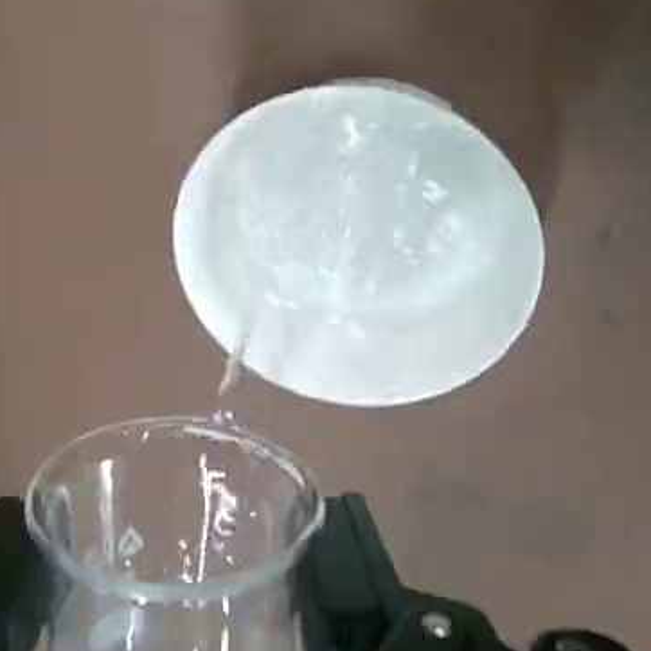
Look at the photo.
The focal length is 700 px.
How far away does the white bowl at (365, 243) sit from the point where this was shot?
1) 76.8 centimeters
2) 23.7 centimeters
3) 13.2 centimeters
4) 42.7 centimeters
-> 2)
What's the grasp width for the white bowl at (365, 243)?
1) 11.7 centimeters
2) 19.8 centimeters
-> 1)
